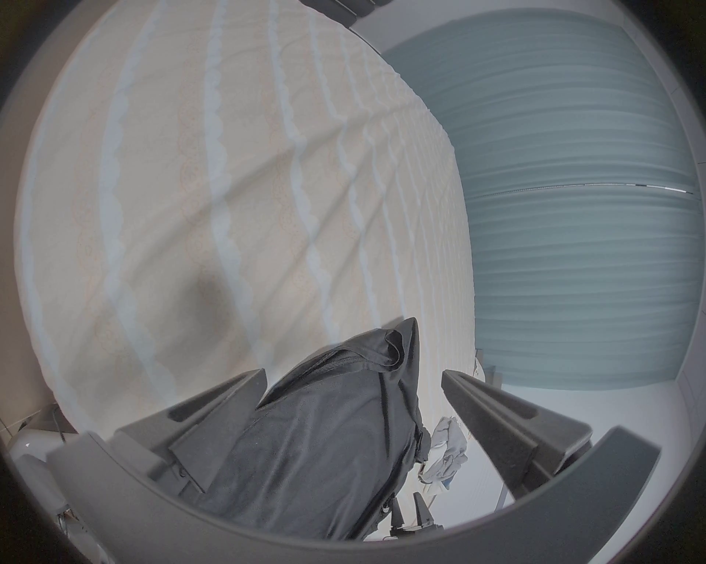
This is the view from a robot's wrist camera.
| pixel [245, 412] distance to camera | 69 millimeters |
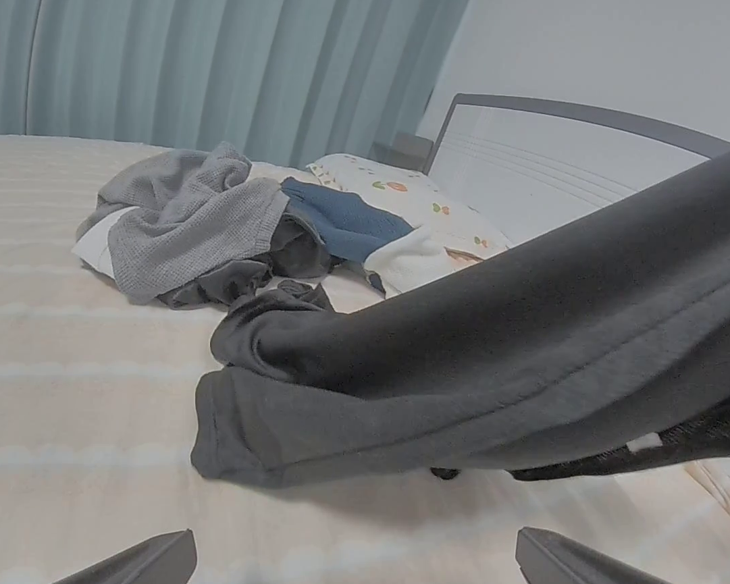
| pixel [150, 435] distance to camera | 180 millimeters |
